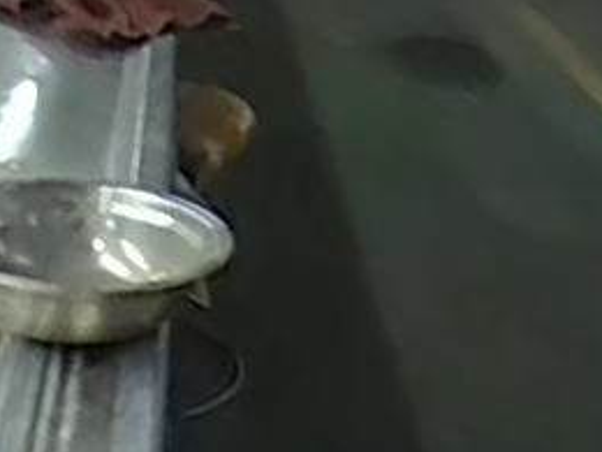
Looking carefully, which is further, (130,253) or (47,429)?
(130,253)

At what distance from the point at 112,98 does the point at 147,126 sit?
12.8cm

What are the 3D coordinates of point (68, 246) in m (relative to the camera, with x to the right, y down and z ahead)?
(-0.136, 0.012, 0.817)

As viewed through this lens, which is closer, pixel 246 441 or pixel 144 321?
pixel 144 321

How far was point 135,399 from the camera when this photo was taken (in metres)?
0.689

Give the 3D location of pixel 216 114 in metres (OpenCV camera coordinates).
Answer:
(-0.134, -0.176, 2.220)

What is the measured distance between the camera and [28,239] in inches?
31.05

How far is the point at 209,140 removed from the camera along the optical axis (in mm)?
2148

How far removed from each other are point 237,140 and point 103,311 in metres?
1.529

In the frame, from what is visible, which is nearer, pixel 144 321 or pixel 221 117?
pixel 144 321

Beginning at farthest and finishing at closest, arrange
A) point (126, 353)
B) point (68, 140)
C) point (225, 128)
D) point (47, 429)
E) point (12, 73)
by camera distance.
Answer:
point (225, 128), point (12, 73), point (68, 140), point (126, 353), point (47, 429)

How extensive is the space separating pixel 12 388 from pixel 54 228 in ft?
0.482

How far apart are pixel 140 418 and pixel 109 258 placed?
15.6 cm

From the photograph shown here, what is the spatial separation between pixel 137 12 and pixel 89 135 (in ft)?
1.067

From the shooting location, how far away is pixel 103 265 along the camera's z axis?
2.651 feet

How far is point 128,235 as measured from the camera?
80.5cm

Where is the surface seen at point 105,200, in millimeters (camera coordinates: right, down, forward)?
(-117, -15, 838)

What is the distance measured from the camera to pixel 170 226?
2.643 feet

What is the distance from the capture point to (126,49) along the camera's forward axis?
4.513 ft

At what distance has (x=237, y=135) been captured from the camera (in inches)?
87.98

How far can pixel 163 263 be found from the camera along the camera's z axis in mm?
791

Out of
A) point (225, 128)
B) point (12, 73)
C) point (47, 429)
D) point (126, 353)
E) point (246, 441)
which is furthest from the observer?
point (225, 128)

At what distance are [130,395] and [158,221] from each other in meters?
0.148
